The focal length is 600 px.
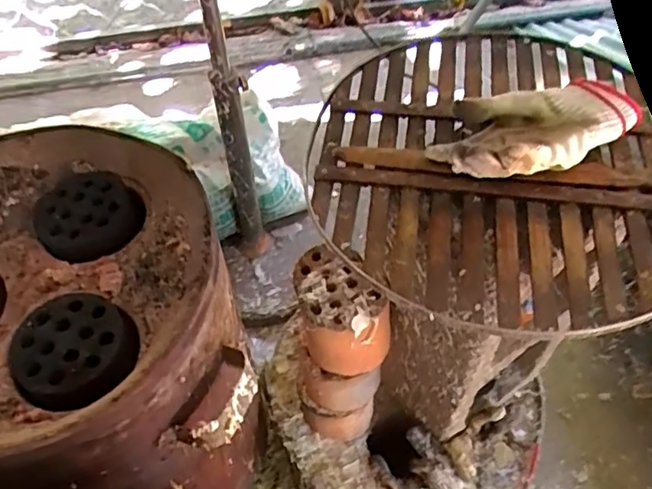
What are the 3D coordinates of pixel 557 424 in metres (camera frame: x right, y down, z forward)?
(0.483, 0.375, 1.264)

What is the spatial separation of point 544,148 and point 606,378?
995 millimetres

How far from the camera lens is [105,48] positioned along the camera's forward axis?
2.518m

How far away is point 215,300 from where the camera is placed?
1.880 ft

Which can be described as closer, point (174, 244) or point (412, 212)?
point (412, 212)

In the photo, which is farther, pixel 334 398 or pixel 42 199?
pixel 334 398

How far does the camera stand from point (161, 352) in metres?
0.499

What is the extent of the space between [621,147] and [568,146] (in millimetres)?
88

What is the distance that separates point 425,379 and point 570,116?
0.337 metres

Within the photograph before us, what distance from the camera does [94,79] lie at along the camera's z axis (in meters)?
2.299

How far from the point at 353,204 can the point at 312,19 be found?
7.088ft

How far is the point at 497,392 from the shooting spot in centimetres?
82.7

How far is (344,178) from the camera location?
573 mm

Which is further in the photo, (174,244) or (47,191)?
(47,191)

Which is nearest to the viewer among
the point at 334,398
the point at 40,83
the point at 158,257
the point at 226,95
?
the point at 158,257

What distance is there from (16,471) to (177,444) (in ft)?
0.492

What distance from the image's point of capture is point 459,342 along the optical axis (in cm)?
59.8

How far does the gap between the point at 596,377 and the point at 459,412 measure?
2.522ft

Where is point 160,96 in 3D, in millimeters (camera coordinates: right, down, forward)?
(-614, -548, 2234)

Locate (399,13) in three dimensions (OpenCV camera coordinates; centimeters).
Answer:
(29.9, -94.4, 247.6)

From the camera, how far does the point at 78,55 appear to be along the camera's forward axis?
258.5 centimetres

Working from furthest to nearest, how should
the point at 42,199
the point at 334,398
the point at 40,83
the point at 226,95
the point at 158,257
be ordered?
the point at 40,83 > the point at 226,95 > the point at 334,398 > the point at 42,199 > the point at 158,257

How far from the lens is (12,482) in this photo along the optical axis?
499mm
